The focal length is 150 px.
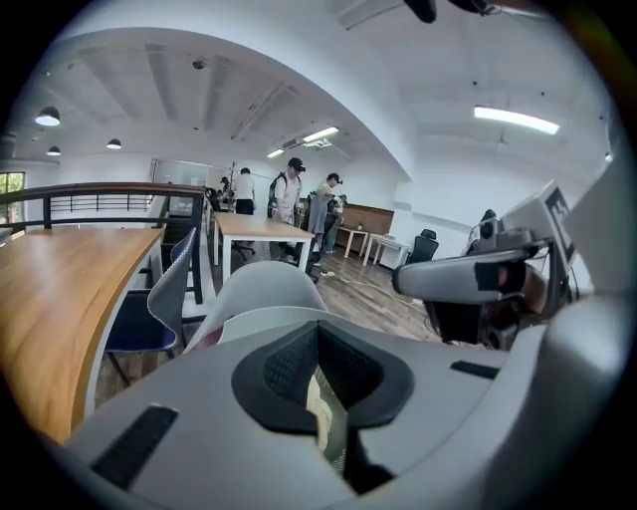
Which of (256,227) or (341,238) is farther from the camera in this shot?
(341,238)

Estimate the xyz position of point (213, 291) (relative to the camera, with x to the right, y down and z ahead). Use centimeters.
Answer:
(-96.7, 37.2, 122.1)

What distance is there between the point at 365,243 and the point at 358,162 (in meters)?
2.283

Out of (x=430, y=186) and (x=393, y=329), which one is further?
(x=430, y=186)

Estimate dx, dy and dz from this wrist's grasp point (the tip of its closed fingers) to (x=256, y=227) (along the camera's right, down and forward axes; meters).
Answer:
(-0.515, -0.255, 1.088)

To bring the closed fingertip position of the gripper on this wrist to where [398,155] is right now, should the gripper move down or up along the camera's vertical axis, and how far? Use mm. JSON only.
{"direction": "up", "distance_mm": 1629}

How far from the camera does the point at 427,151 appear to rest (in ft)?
8.198

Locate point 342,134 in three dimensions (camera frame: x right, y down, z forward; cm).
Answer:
(65.9, -296.3, 321.8)

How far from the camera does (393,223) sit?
10.513ft

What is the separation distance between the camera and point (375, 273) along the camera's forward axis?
2839mm

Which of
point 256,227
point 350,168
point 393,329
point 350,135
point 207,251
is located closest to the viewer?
point 256,227

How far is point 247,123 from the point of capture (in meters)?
3.306

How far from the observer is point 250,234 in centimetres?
100.8

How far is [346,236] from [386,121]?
2.898 meters

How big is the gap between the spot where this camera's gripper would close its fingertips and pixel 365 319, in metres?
1.542

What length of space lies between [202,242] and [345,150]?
170.26 inches

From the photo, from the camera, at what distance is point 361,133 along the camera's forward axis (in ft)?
5.194

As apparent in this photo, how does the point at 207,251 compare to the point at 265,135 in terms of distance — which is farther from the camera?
the point at 265,135

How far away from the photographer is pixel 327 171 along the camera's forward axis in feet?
14.895

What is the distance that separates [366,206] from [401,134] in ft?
6.401

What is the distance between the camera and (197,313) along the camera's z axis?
911mm

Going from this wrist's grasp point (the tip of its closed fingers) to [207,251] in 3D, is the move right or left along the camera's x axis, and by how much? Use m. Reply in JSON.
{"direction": "left", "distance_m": 1.672}

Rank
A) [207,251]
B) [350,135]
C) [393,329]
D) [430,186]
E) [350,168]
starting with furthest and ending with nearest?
[350,168] → [350,135] → [430,186] → [207,251] → [393,329]

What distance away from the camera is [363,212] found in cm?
380.1

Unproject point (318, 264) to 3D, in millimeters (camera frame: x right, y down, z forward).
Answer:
(19, 220, 2569)

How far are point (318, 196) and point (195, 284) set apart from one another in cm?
136.1

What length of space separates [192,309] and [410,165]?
12.593ft
